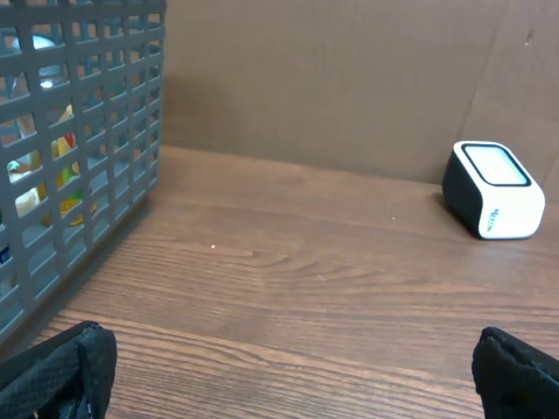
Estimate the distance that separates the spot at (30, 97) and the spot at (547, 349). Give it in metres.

0.431 m.

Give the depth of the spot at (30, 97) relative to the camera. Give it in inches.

8.6 in.

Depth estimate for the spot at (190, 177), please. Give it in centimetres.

55.6 cm.

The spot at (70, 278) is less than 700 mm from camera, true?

Yes.

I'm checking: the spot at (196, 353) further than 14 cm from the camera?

Yes.

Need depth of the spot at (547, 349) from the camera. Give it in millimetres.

319 mm.

